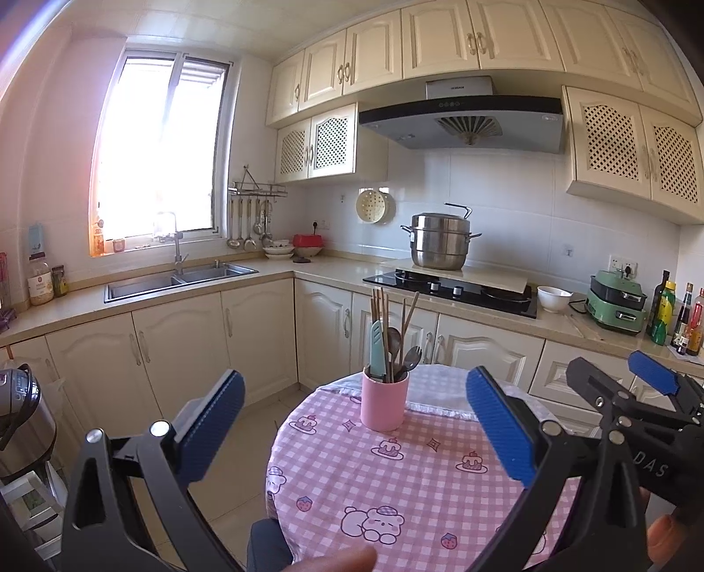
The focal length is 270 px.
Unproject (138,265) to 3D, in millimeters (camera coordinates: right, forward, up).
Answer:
(-1226, 1171, 168)

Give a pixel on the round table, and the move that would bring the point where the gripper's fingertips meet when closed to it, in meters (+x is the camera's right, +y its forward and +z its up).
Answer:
(352, 484), offset (-0.003, 0.196, -0.244)

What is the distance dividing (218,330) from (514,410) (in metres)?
1.253

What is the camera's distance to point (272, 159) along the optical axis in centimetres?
175.0

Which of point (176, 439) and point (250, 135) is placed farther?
point (250, 135)

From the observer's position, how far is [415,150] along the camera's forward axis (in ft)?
4.724

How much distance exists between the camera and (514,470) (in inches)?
2.59

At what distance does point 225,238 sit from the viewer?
162.6cm

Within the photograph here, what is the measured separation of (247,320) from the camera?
4.086 feet

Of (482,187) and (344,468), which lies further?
(482,187)

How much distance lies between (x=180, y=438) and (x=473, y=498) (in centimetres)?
40.6

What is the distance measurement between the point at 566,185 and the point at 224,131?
207.2 centimetres

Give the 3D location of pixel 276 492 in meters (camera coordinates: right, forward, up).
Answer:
(-0.111, 0.298, -0.281)

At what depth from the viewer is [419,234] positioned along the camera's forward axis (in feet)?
3.817

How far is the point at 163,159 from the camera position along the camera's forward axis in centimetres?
121.4

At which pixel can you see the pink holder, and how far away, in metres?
(384,405), 0.431 metres

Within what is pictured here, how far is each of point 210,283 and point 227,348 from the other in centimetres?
32.3

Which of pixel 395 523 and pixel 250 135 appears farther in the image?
pixel 250 135

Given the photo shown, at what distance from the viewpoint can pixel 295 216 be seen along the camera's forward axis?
202.1 cm
